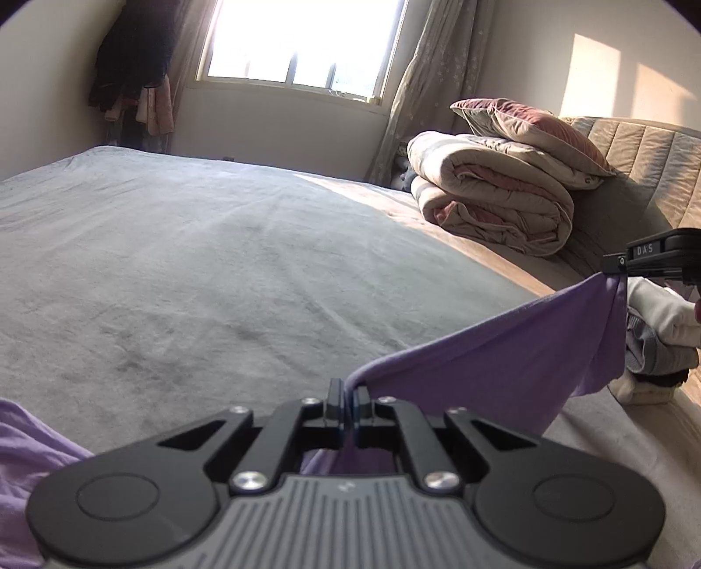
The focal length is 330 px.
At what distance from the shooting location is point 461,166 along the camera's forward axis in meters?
0.813

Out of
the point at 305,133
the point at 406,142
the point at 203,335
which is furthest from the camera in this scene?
the point at 305,133

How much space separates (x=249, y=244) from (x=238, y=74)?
2302 mm

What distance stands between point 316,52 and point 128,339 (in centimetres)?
256.1

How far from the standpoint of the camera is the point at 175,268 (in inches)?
14.01

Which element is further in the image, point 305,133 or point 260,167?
point 305,133

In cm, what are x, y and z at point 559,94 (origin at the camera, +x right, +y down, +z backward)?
(108.8, -108.3, -112.2)

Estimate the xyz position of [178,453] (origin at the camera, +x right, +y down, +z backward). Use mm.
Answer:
(-39, 34, -64)

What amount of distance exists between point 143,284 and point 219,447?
1.020ft

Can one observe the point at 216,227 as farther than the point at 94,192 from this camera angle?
No

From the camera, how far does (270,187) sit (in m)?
0.851

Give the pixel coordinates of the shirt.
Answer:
(504, 350)

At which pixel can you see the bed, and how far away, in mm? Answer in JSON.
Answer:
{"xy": [219, 263], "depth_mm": 395}

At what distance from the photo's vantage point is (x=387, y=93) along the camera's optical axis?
1966 millimetres

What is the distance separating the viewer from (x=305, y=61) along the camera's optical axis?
6.323 feet

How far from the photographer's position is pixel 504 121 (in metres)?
0.893

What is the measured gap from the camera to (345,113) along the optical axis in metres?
2.053

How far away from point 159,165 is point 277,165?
1.355 metres

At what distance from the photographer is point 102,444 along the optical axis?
5.85 inches
